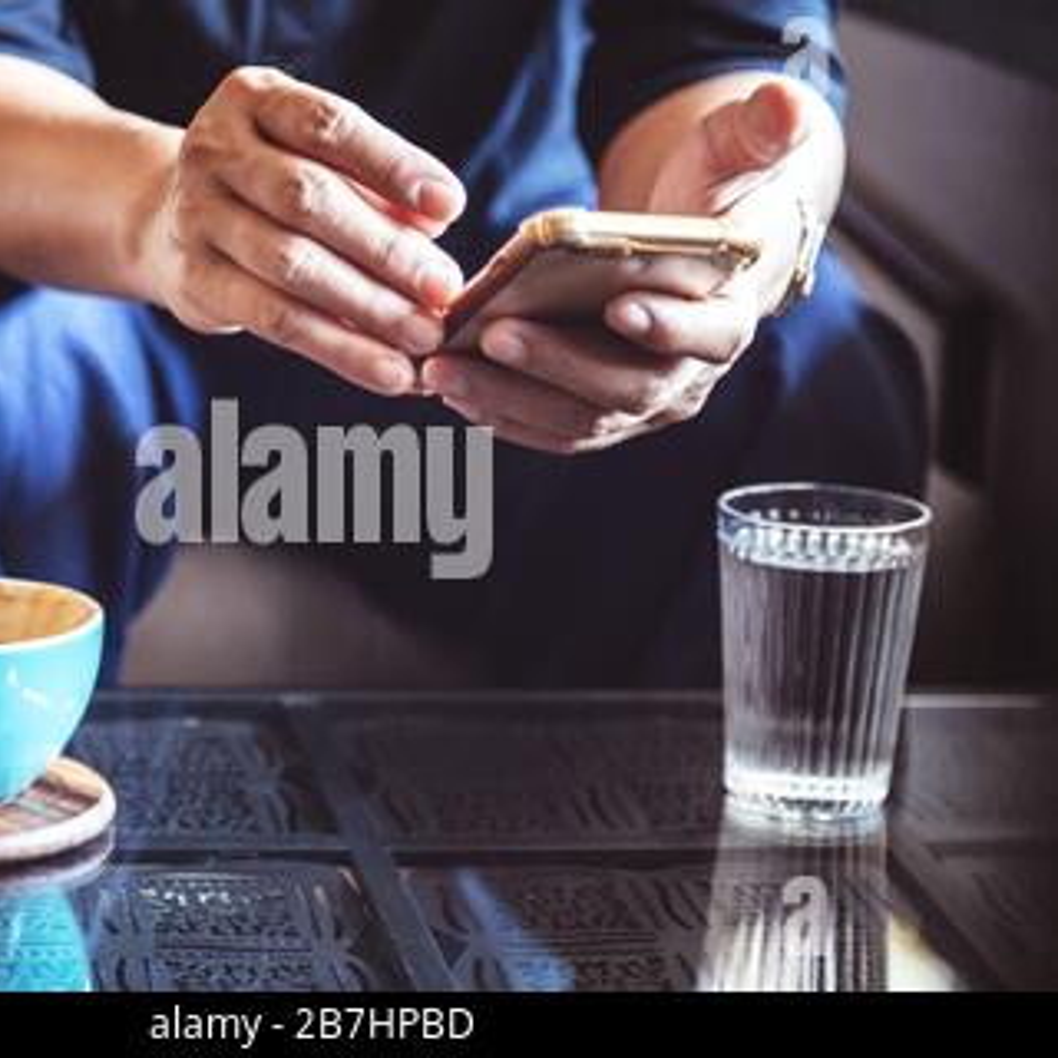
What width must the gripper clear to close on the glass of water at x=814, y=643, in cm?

6.7 centimetres

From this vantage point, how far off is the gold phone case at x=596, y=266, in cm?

131.6 centimetres

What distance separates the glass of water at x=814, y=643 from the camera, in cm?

139.0 centimetres

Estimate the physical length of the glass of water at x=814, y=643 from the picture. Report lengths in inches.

4.6 inches

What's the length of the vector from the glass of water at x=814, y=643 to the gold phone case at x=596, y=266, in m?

0.170 metres

